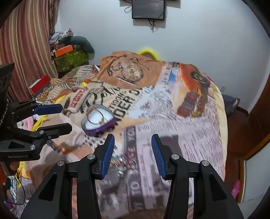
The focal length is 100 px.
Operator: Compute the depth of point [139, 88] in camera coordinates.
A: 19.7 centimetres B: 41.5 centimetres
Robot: B: 41.5 centimetres
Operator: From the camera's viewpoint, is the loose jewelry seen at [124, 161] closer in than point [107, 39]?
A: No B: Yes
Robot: B: Yes
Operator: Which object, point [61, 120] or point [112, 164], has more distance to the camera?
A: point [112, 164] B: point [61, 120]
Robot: B: point [61, 120]
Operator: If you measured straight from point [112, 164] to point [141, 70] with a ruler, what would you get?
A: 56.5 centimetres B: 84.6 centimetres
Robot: A: 56.5 centimetres
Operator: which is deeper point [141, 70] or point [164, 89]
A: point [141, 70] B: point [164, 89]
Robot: A: point [141, 70]
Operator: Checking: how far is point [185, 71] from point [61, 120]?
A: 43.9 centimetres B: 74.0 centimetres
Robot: B: 74.0 centimetres
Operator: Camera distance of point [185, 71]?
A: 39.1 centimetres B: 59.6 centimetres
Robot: B: 59.6 centimetres
